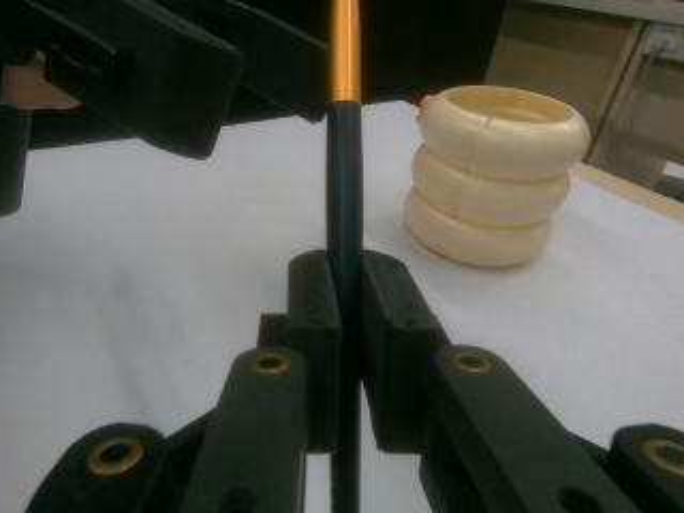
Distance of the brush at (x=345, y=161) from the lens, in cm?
8.9 centimetres

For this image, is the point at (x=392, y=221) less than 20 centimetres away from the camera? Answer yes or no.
no

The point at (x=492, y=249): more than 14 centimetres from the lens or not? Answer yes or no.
yes

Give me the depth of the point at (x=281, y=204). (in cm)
36.6 centimetres

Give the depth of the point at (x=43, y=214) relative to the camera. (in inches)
12.4 inches

